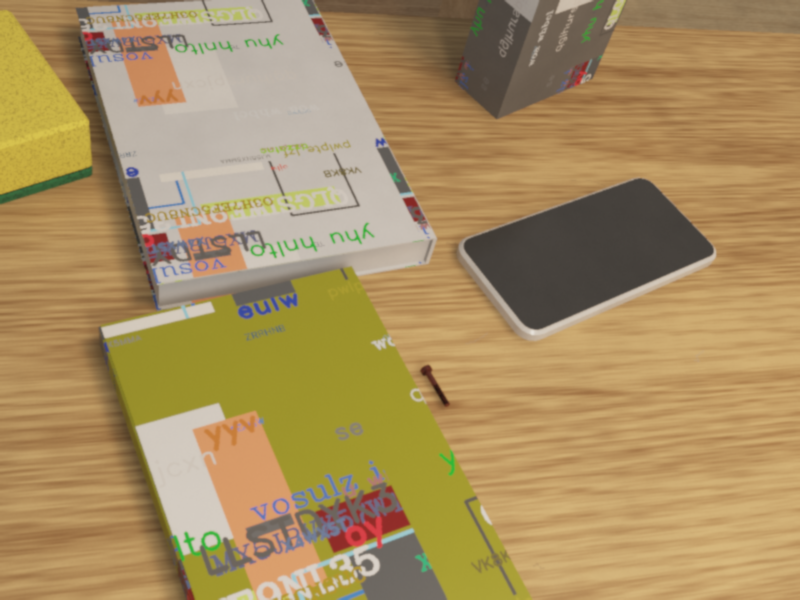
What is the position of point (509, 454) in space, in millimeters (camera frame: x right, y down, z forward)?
(51, 71, 433)

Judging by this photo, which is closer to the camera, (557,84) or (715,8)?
(557,84)

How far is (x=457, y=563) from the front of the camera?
0.378m

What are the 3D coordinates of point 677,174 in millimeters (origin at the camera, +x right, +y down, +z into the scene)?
(173, -78, 584)

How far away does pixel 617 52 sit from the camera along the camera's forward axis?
65.6 centimetres

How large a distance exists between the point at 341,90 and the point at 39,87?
0.163 m

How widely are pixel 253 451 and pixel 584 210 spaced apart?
0.812ft

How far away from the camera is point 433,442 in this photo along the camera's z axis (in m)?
0.411

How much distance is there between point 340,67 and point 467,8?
120.6 centimetres

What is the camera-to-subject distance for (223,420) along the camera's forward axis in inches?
15.65

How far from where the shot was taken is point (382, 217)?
48.2cm

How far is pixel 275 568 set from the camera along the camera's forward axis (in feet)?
1.187

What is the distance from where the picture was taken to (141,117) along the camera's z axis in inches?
19.39

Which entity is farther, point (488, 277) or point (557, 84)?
point (557, 84)

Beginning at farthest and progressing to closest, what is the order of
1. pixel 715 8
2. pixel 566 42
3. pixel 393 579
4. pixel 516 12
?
pixel 715 8 → pixel 566 42 → pixel 516 12 → pixel 393 579

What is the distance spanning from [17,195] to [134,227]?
0.059m

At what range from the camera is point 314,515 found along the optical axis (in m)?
0.379
